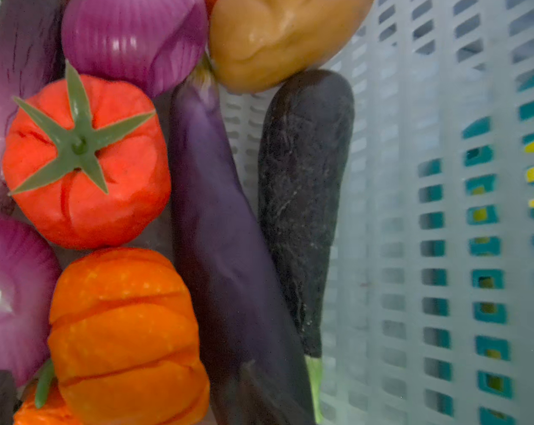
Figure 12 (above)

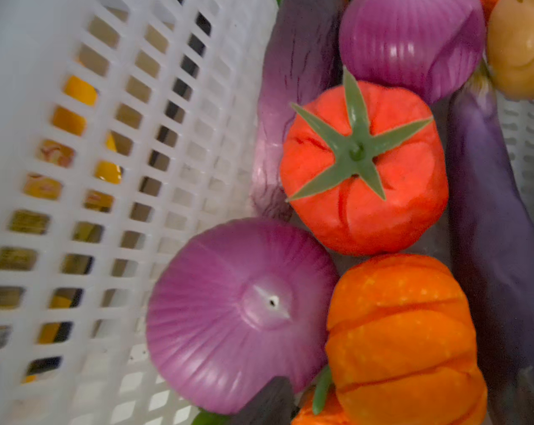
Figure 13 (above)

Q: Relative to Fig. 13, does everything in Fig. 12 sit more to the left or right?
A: left
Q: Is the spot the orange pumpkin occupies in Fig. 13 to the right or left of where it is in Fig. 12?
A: right
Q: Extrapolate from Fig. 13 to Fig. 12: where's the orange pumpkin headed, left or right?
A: left
